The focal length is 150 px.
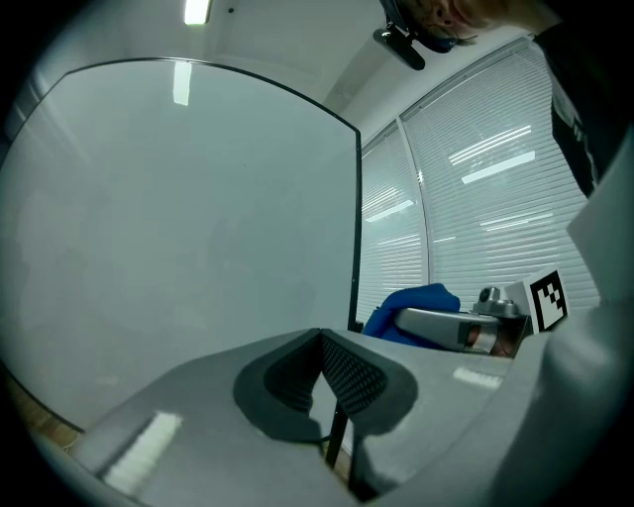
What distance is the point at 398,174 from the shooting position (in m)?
0.745

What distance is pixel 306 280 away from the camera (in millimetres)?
251

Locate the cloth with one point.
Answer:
(411, 302)

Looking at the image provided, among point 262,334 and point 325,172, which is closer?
point 262,334

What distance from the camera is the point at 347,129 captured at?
33.6 cm

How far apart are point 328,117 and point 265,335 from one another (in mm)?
504

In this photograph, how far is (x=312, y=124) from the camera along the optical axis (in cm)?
28.5

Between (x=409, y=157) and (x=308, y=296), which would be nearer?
(x=308, y=296)

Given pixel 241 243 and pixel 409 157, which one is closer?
pixel 241 243

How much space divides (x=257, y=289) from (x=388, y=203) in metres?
0.834

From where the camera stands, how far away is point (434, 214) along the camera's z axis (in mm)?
548

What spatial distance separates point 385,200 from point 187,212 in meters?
0.906

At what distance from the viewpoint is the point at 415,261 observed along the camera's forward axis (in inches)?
23.98

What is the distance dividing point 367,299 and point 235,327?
0.764m

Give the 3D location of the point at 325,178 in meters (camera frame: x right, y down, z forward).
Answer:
(0.014, -0.154, 0.291)

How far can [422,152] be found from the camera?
1.988ft

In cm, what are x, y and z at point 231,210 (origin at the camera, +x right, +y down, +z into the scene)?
(-13.2, -6.5, 20.4)

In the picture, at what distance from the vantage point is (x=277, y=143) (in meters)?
0.247
